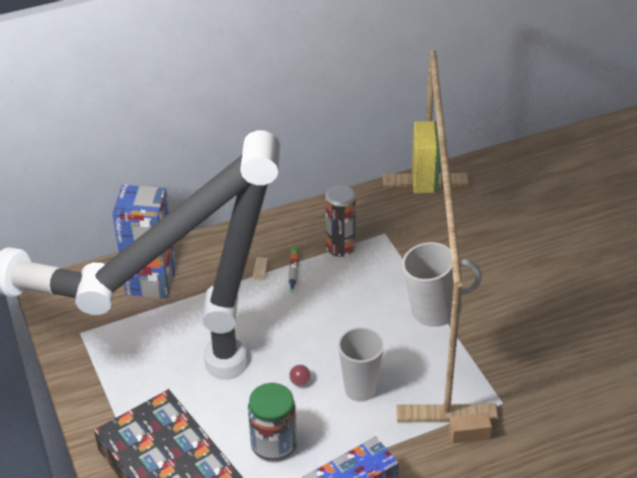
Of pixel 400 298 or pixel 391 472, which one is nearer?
pixel 391 472

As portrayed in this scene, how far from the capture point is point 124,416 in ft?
6.773

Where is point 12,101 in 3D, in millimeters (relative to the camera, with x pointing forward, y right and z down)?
(2292, -527, -237)

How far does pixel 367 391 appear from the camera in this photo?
2128 millimetres

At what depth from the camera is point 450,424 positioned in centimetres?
208.9

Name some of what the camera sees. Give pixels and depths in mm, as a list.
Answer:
- jar [272,421]: 1993 mm
- sponge [425,157]: 2188 mm

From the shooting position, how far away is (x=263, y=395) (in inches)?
79.30

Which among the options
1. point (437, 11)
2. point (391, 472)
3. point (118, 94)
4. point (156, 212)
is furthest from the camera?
point (437, 11)

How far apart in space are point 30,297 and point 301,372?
0.520 meters

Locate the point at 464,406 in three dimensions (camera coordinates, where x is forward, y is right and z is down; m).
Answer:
(2.121, 0.233, 0.267)

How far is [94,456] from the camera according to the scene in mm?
2078

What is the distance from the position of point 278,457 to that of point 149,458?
19.8 centimetres

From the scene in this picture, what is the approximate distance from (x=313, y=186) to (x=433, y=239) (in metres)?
0.385

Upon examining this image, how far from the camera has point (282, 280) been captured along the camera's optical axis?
234.1cm

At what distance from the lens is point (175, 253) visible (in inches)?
94.32

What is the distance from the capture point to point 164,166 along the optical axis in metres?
2.522

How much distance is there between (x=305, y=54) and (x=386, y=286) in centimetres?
47.2

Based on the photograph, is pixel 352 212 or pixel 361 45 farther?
pixel 361 45
